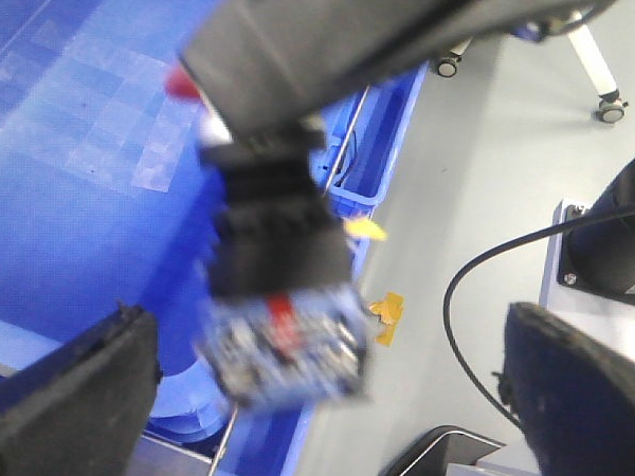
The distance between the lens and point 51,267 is 387 mm.
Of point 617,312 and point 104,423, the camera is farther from point 617,312.
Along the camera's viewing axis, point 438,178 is 1384 mm out.
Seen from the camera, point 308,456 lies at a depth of 1078 mm.
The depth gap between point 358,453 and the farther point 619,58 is 541 mm.
